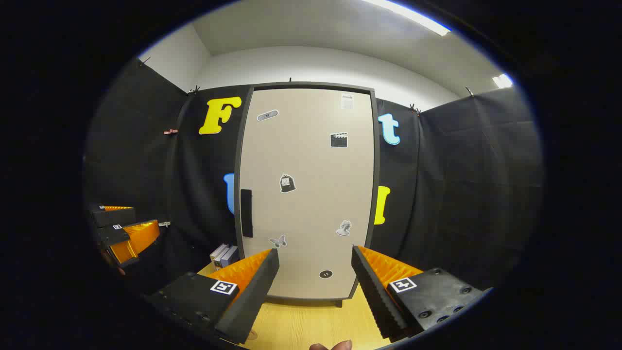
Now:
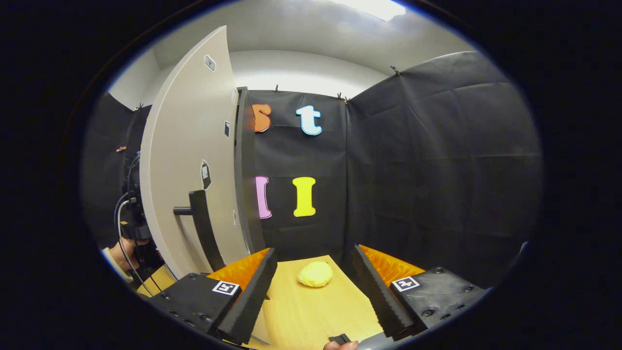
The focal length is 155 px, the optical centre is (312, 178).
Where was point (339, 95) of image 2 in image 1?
[412, 106]
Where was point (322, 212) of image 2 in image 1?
[388, 221]
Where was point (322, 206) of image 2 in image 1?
[389, 216]
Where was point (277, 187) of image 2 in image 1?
hidden
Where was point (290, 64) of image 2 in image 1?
[363, 69]
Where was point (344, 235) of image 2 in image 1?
[402, 245]
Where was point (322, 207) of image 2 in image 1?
[389, 217]
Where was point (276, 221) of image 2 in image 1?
hidden
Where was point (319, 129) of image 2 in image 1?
[397, 139]
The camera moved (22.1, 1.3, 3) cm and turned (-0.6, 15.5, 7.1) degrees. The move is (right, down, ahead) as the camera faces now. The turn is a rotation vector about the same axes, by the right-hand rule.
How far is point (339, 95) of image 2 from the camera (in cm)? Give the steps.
In image 1: (412, 106)
Lens distortion: too large to triangulate
Estimated depth ~ 104.8 cm
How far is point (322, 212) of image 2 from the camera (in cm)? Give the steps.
In image 1: (388, 221)
Lens distortion: too large to triangulate
Estimated depth ~ 100.3 cm
